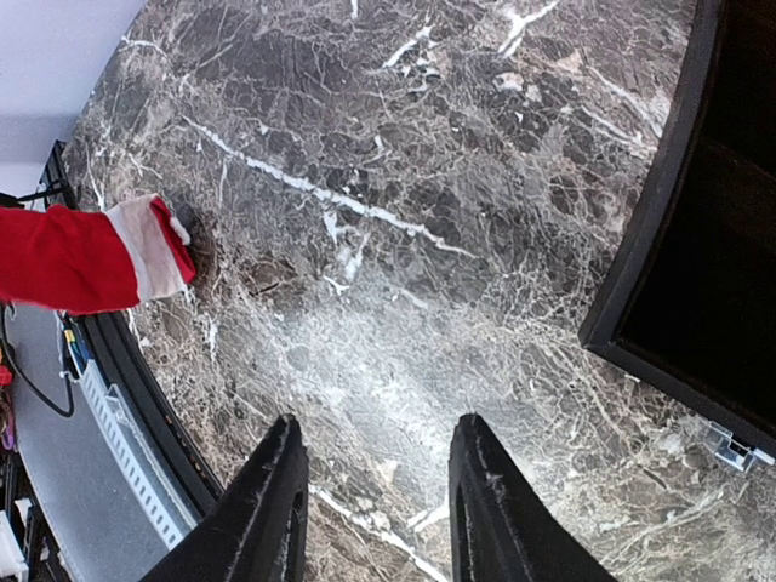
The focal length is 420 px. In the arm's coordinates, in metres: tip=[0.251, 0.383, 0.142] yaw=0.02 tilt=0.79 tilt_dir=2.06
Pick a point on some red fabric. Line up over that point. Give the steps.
Red fabric: pixel (66, 261)
Going straight down, the gripper lands at: (490, 372)
Offset right in the picture ≈ -0.202 m
Offset up in the picture ≈ 0.055 m
Picture right, in the arm's axes = (cos(yaw), sin(yaw)) = (cos(0.02), sin(0.02)) = (1.000, 0.020)
Picture up, in the arm's axes = (-sin(yaw), cos(yaw)) = (-0.020, 1.000)
Move = offset right × picture right + offset up × picture up = -0.202 × (1.000, 0.020) + 0.055 × (-0.020, 1.000) = (-0.203, 0.051) m
Target = tip + move = (0.251, 0.383) + (-0.203, 0.051) = (0.048, 0.434) m
Length of the move = √((-0.203)² + 0.051²) = 0.209 m
Lined up already (within 0.02 m)? 0.209 ≥ 0.02, so no
